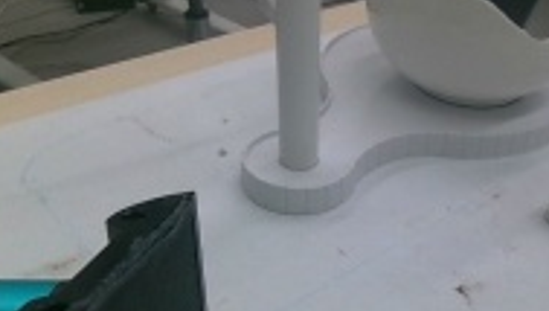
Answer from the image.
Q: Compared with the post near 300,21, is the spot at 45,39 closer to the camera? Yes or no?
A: No.
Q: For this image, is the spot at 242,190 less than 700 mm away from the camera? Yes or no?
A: Yes.
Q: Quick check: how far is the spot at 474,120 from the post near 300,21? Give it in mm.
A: 135 mm.
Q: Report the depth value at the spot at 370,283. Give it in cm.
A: 27.4 cm.
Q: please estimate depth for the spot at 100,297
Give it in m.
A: 0.073 m.
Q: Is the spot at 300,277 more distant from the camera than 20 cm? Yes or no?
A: Yes.
